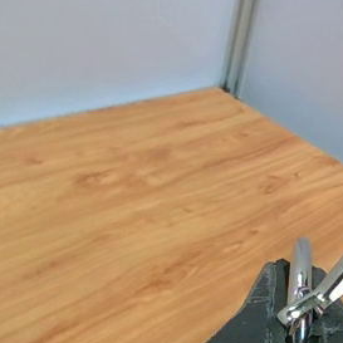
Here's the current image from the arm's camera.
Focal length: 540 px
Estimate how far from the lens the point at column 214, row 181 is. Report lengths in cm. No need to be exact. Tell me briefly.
About 73 centimetres.
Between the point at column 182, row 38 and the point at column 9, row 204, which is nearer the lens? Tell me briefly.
the point at column 9, row 204
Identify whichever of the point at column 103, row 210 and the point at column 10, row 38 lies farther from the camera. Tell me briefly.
Farther: the point at column 10, row 38
